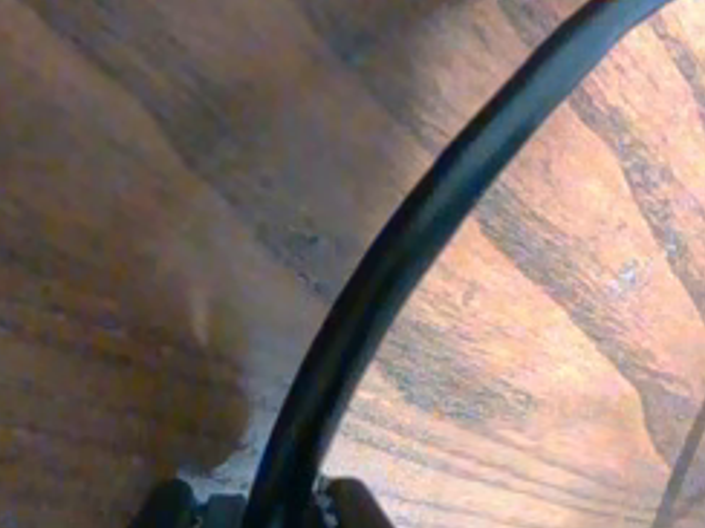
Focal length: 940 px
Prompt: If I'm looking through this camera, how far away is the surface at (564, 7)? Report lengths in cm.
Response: 9 cm

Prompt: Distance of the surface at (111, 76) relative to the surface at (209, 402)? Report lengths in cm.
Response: 4 cm

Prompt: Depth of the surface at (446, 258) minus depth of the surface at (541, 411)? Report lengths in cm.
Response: -3 cm

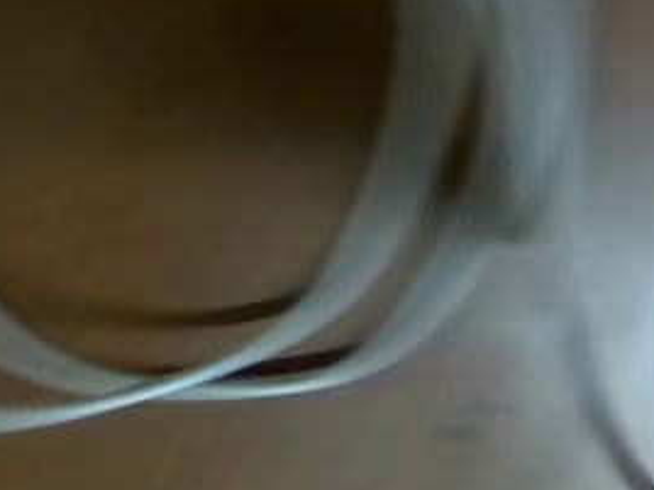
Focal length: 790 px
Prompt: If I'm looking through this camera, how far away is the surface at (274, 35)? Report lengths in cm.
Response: 12 cm

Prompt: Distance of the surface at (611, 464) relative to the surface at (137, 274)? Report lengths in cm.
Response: 9 cm

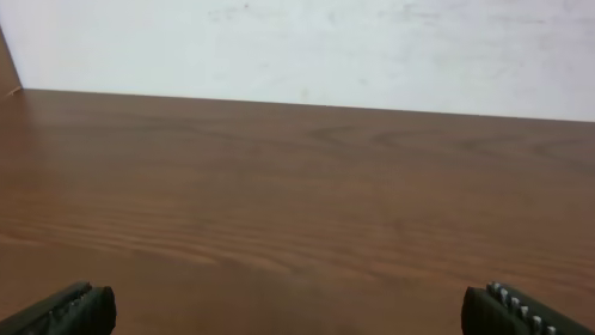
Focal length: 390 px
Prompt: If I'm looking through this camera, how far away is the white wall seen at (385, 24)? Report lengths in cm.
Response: 54 cm

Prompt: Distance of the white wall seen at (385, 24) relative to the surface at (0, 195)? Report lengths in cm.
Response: 51 cm

